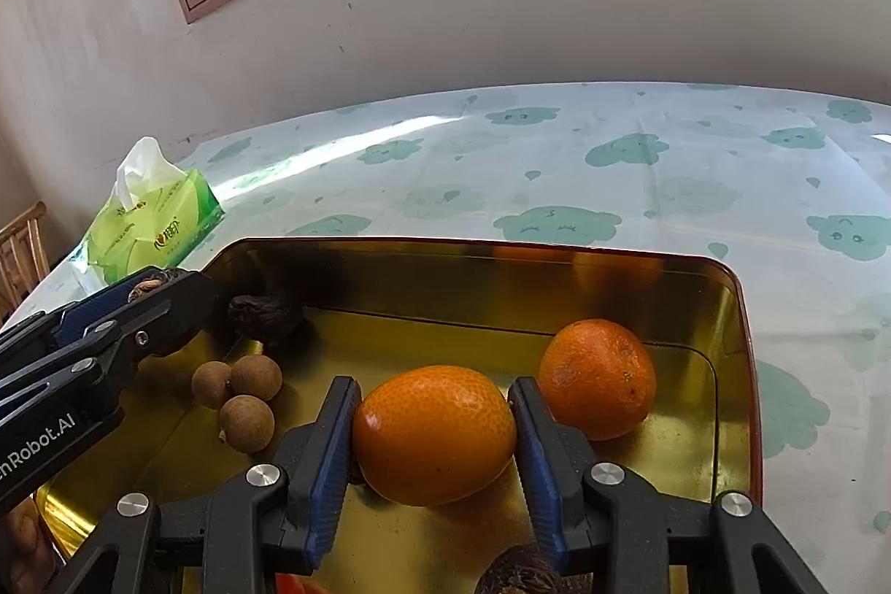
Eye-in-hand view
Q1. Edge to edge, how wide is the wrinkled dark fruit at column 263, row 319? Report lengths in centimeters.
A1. 2.3 cm

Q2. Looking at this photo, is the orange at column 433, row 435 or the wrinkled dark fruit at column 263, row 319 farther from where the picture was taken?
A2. the wrinkled dark fruit

